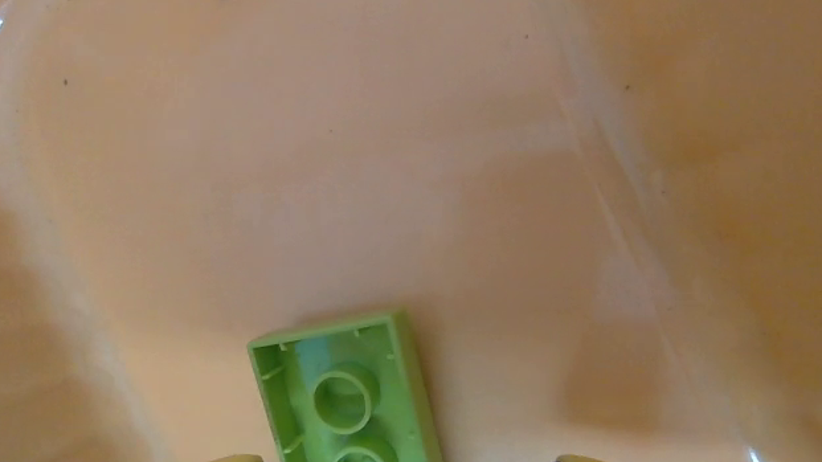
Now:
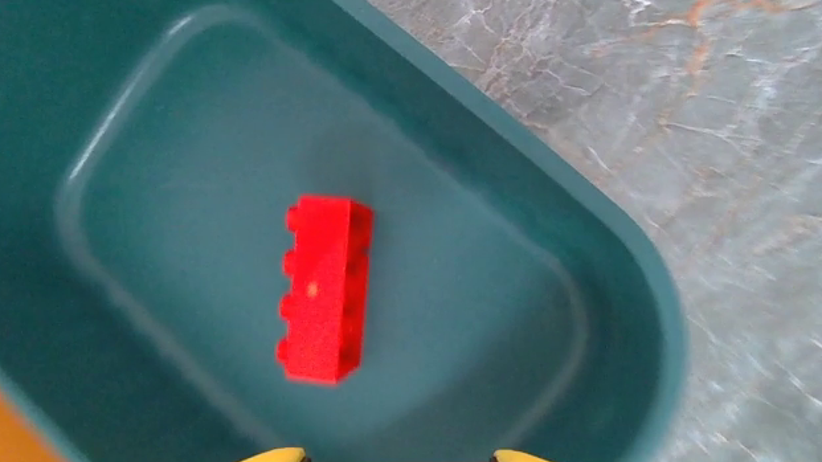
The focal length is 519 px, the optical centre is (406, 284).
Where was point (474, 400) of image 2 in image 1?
out of view
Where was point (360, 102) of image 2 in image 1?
out of view
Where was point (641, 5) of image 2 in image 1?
out of view
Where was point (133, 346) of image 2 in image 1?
out of view
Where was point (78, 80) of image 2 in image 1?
out of view
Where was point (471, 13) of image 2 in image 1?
out of view
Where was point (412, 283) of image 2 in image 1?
out of view
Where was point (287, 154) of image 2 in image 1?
out of view
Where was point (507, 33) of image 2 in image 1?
out of view
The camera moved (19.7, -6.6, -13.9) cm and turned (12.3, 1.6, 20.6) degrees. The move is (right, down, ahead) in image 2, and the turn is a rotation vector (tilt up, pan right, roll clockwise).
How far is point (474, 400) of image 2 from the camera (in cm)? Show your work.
Same point in image 1: out of view, so can't triangulate
Depth by eye ≈ 19.9 cm
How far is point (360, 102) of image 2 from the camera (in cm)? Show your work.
Same point in image 1: out of view, so can't triangulate
Depth by eye ≈ 20.3 cm
